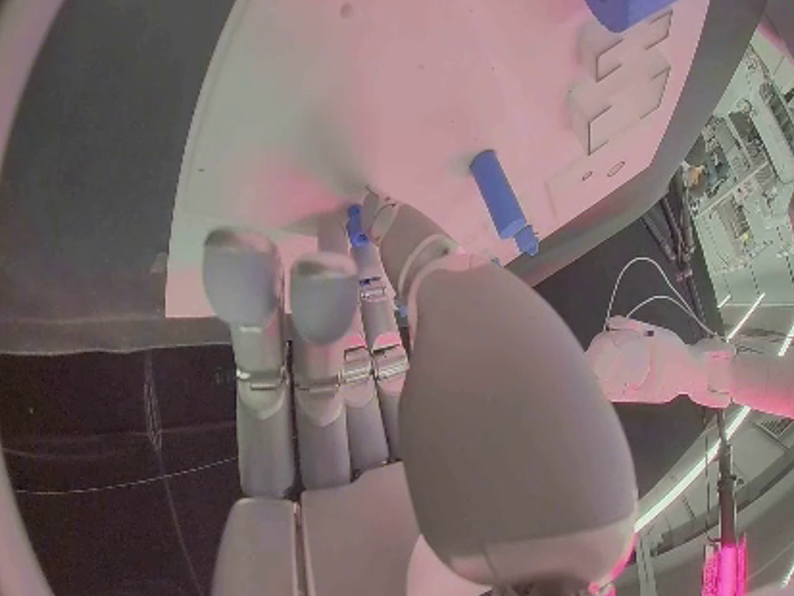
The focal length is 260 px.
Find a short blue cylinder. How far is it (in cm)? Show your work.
Pixel: (493, 185)
Edges: (480, 153), (514, 232)
Apparent size = sqrt((514 - 480)^2 + (232 - 153)^2) = 86 px
Actual size: about 4.1 cm
Distance = focal length * actual size / apparent size = 260 * 4.1 / 86 = 12.4 cm
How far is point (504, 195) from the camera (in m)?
0.127
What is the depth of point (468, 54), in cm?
9.0
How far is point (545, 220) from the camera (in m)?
0.284
